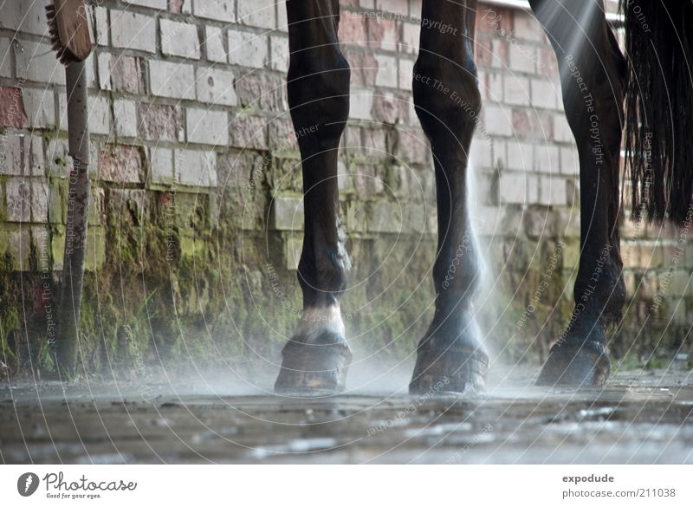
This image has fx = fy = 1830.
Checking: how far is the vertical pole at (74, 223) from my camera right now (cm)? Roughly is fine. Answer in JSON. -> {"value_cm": 369}
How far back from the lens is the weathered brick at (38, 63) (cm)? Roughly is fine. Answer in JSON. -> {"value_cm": 370}
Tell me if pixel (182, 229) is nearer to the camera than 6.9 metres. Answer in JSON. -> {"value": true}
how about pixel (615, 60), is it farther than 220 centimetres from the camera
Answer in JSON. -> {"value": true}
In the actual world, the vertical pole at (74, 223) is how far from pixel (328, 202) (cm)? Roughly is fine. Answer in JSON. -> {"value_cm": 62}
